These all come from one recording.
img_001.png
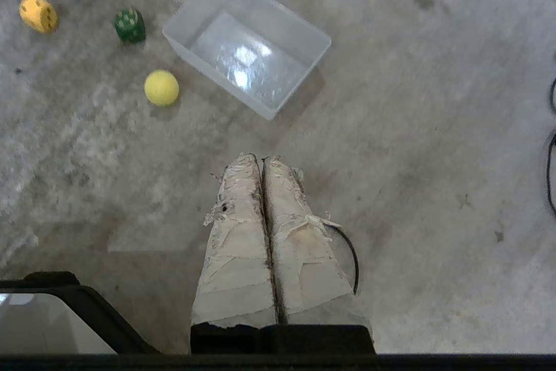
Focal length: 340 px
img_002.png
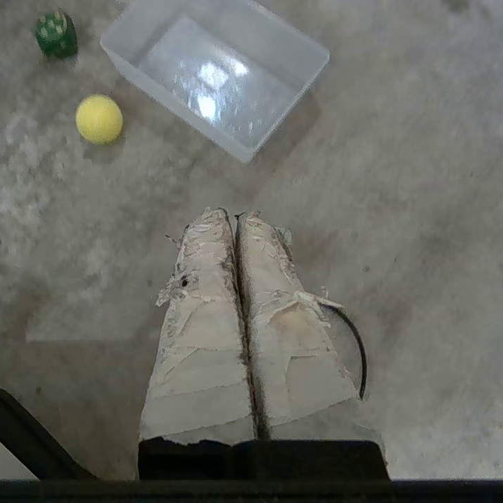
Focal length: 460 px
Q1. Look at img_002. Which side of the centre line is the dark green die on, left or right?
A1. left

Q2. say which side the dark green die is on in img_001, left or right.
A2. left

